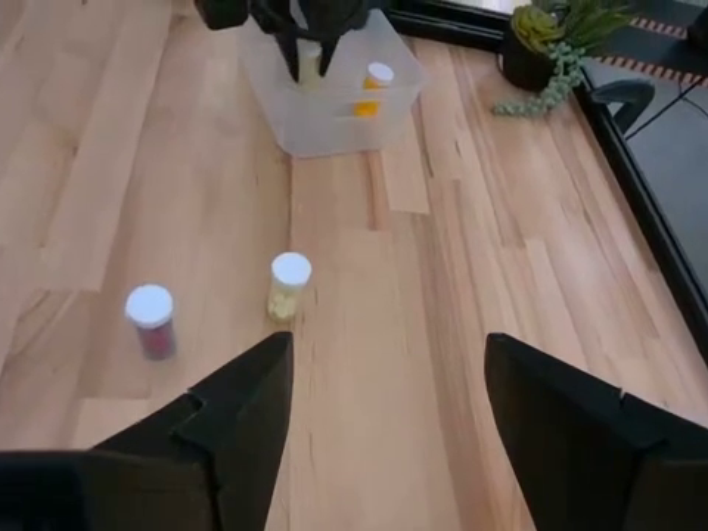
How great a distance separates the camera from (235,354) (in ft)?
1.125

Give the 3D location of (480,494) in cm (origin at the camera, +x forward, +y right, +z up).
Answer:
(33.0, 8.7, -15.9)

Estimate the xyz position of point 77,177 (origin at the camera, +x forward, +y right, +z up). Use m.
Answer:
(0.391, -0.229, 0.072)

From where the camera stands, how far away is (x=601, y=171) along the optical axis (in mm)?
571

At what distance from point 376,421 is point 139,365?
0.169 m

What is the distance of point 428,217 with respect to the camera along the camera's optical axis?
1.511 feet

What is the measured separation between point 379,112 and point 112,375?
31.4 centimetres

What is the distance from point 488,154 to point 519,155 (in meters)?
0.041

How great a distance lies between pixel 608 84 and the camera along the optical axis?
2.016 ft

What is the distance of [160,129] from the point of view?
442 mm

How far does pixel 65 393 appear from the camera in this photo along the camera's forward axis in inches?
11.89

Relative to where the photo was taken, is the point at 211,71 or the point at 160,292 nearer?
the point at 160,292

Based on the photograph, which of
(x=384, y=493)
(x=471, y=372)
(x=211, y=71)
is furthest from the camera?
(x=211, y=71)

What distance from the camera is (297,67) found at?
435 millimetres

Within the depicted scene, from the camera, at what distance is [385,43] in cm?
48.0

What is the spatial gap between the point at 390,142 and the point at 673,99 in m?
2.672

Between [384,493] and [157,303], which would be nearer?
[157,303]
